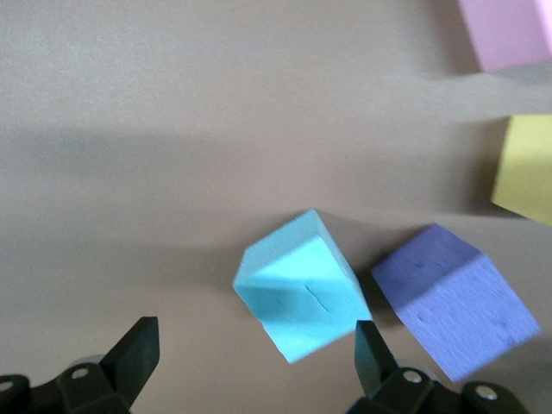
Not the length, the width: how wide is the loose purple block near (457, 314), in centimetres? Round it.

about 6 centimetres

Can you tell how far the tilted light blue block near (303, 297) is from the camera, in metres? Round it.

about 0.18 metres

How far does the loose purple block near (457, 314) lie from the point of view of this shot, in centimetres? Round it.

about 19 centimetres

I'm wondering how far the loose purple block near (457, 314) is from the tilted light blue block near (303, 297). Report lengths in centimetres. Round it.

about 9 centimetres

